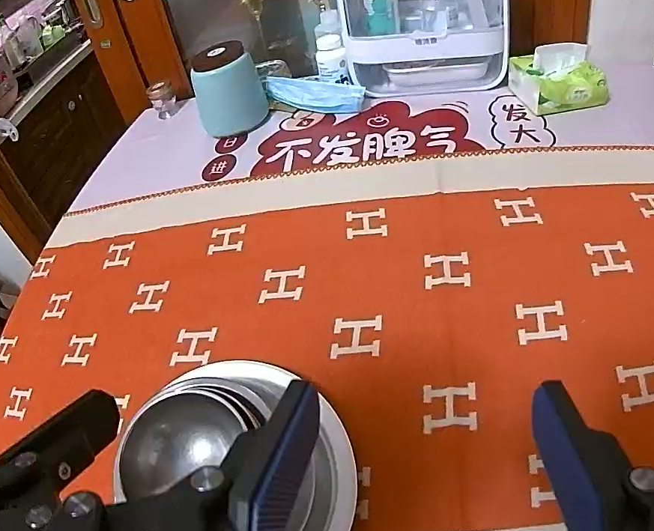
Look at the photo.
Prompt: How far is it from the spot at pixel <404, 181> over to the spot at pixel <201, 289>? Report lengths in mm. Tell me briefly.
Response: Looks like 275 mm.

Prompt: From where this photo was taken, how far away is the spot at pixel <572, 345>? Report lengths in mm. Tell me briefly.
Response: It's 359 mm away.

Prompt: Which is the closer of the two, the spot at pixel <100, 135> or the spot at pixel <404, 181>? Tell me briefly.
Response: That's the spot at pixel <404, 181>.

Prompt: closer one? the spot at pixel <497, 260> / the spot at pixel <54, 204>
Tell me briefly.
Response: That would be the spot at pixel <497, 260>.

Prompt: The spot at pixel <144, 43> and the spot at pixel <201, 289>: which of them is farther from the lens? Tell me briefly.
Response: I think the spot at pixel <144, 43>.

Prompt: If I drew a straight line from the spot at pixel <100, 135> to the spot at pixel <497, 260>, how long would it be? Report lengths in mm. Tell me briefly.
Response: About 1784 mm, straight-line.

